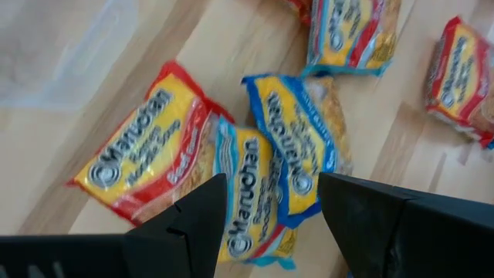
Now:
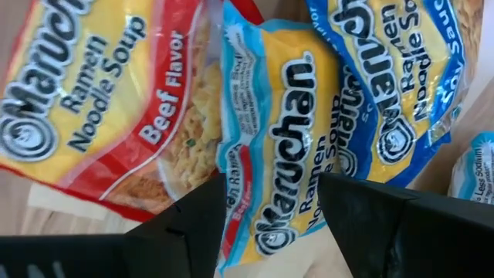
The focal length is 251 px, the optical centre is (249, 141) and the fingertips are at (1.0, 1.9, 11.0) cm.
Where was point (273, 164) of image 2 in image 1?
[238, 190]
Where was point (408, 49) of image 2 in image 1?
[303, 141]
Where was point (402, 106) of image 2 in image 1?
[303, 166]
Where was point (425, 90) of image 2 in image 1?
[316, 161]
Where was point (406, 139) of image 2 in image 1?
[307, 183]
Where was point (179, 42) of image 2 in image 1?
[196, 132]
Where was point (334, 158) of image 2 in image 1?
[272, 192]
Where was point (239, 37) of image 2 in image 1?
[225, 129]
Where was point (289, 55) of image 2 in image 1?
[247, 138]
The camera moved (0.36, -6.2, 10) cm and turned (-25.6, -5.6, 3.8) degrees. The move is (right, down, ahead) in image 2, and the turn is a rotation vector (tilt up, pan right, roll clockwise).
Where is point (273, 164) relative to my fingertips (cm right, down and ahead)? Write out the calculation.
In image 1: (238, 190)
Lens distortion: small
With the camera's turn undone = (238, 190) rotated by (25.6, 5.6, -3.8) degrees = (262, 76)
Parallax in y = 76 − 164 = -88 px
Pixels from centre = 76 − 141 = -65 px
Depth = (focal length × move down − pixels from centre × move ahead) / parallax = (251 × (-6.2) − (-65) × 10) / (-88) = (-1556.2 − (-650)) / (-88) = -906.2 / (-88) = 10.3 cm
Right of the camera = (x − centre x) × depth / focal length = (273 − 249) × 10.3 / 251 = 1.0 cm
Down from the camera = (y − centre y) × depth / focal length = (164 − 141) × 10.3 / 251 = 0.9 cm
From the fingertips = (right, down, depth) − fingertips = (1.0, 0.9, 10.3) − (1.0, 1.9, 11.0) = (0.0, -1.0, -0.7) cm
Between the fingers? maybe
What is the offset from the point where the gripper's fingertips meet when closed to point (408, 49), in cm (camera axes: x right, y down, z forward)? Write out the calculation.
In image 1: (303, 141)
Lens distortion: small
With the camera's turn undone = (303, 141) rotated by (25.6, 5.6, -3.8) degrees = (333, 14)
Parallax in x = 333 − 408 = -75 px
Pixels from centre = 333 − 249 = 84 px
Depth = (focal length × move right − pixels from centre × move ahead) / parallax = (251 × 0.36 − 84 × 10) / (-75) = (90.36 − 840) / (-75) = -749.64 / (-75) = 10.0 cm
Right of the camera = (x − centre x) × depth / focal length = (408 − 249) × 10.0 / 251 = 6.3 cm
Down from the camera = (y − centre y) × depth / focal length = (49 − 141) × 10.0 / 251 = -3.7 cm
From the fingertips = (right, down, depth) − fingertips = (6.3, -3.7, 10.0) − (1.0, 1.9, 11.0) = (5.3, -5.6, -1.0) cm
Between the fingers? no
